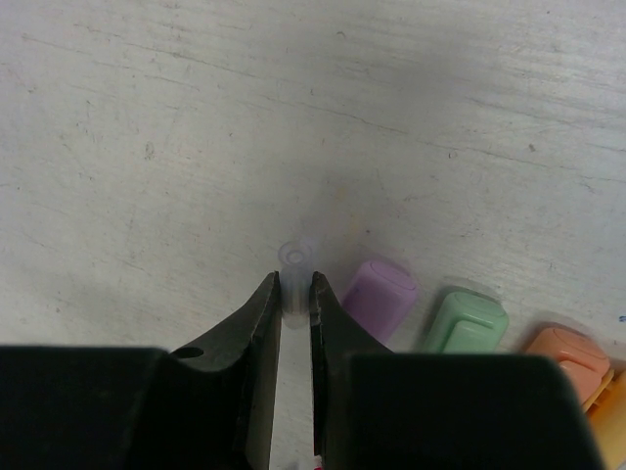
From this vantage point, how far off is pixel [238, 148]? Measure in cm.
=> It's about 15.1 cm away.
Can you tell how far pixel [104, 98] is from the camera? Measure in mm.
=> The depth is 159 mm.
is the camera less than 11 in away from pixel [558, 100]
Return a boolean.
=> True
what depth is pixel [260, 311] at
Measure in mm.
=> The camera is 104 mm from pixel [260, 311].
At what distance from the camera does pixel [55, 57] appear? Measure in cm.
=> The depth is 15.8 cm.
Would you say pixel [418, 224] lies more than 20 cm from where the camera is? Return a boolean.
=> False
